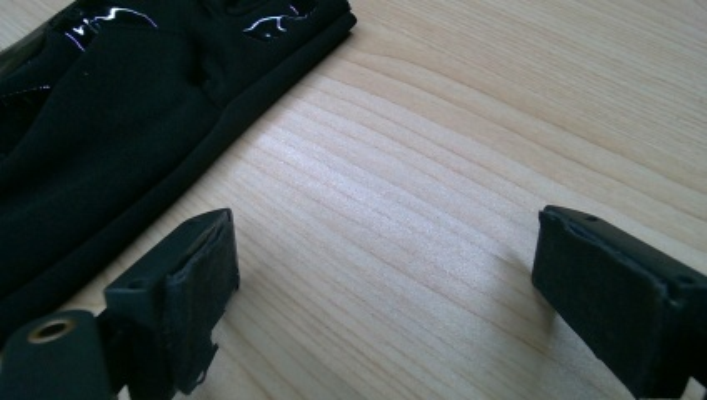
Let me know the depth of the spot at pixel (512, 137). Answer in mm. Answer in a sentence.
The distance from the camera to the spot at pixel (512, 137) is 132mm.

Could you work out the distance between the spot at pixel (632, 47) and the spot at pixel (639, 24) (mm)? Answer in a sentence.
The estimated distance from the spot at pixel (639, 24) to the spot at pixel (632, 47) is 17mm.

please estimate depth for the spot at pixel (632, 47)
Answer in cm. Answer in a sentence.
The estimated depth of the spot at pixel (632, 47) from the camera is 15.2cm.

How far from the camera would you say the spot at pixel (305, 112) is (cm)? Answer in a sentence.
The depth of the spot at pixel (305, 112) is 13.4cm.

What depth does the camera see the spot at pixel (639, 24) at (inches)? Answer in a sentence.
The spot at pixel (639, 24) sits 6.2in from the camera.

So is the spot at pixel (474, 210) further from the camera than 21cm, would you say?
no

